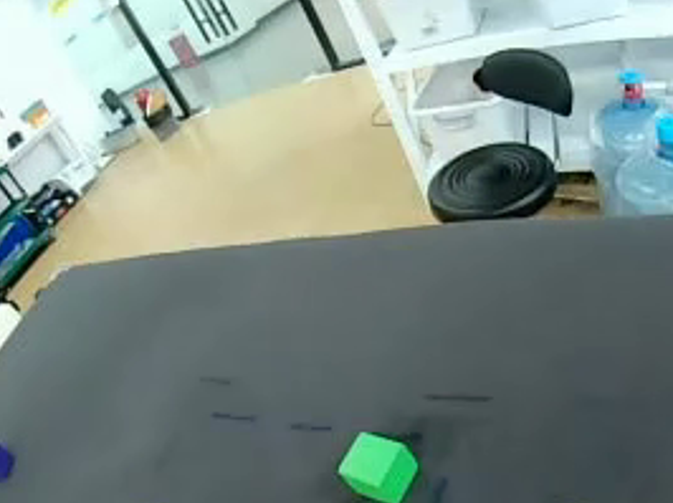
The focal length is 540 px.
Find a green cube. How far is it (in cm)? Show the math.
Pixel: (380, 466)
Endpoints: (348, 452), (411, 484)
Apparent size = sqrt((411 - 348)^2 + (484 - 452)^2) = 71 px
True size: about 4.1 cm
Depth = focal length * true size / apparent size = 540 * 4.1 / 71 = 31.2 cm
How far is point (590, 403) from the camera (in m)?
0.302
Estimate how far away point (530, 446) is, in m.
0.300
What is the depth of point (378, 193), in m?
2.043
